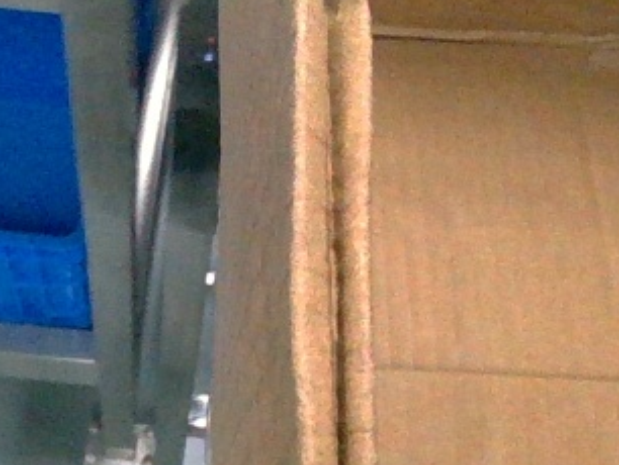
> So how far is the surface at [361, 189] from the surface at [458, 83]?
Around 0.265m, point to point.
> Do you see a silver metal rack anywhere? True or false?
true
